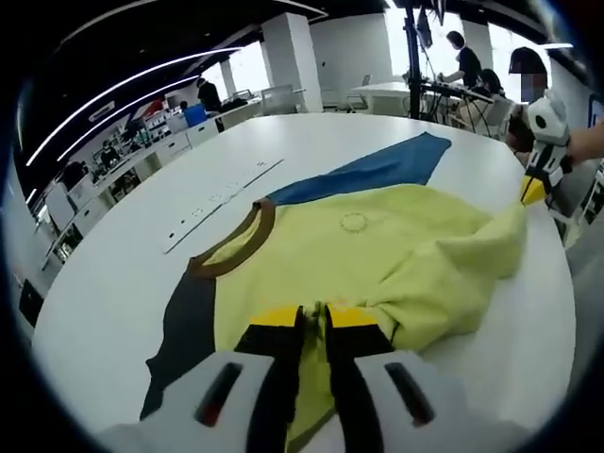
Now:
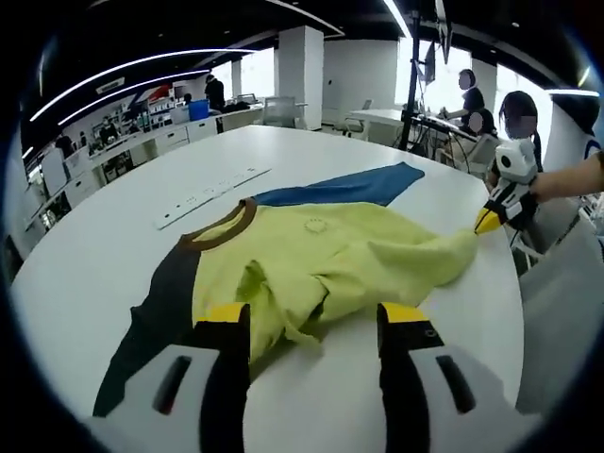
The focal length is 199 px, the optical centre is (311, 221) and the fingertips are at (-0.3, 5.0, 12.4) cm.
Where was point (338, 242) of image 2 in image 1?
[386, 240]
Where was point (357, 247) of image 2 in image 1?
[424, 252]
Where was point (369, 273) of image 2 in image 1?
[449, 288]
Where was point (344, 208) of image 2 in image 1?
[382, 194]
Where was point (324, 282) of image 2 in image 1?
[390, 312]
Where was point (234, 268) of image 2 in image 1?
[262, 294]
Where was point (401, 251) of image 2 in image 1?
[469, 246]
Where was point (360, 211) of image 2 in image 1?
[404, 196]
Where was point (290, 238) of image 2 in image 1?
[325, 243]
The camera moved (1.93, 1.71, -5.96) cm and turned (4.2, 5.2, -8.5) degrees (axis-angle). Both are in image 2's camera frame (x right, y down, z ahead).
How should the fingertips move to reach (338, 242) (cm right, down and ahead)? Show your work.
In image 1: (386, 240)
Lens distortion: too large to triangulate
Estimated depth ~ 25.8 cm
Right of the camera ~ 3.6 cm
Down from the camera ~ 2.6 cm
From the fingertips = (right, down, depth) - fingertips = (3.6, 2.6, 25.8) - (-0.3, 5.0, 12.4) = (3.9, -2.4, 13.4) cm
Between the fingers? no
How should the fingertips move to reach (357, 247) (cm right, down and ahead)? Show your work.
In image 1: (424, 252)
Lens distortion: too large to triangulate
Estimated depth ~ 18.7 cm
Right of the camera = (x - centre x) * depth / focal length = (357 - 311) * 18.7 / 199 = 4.3 cm
Down from the camera = (y - centre y) * depth / focal length = (247 - 221) * 18.7 / 199 = 2.4 cm
From the fingertips = (right, down, depth) - fingertips = (4.3, 2.4, 18.7) - (-0.3, 5.0, 12.4) = (4.6, -2.6, 6.3) cm
Between the fingers? no
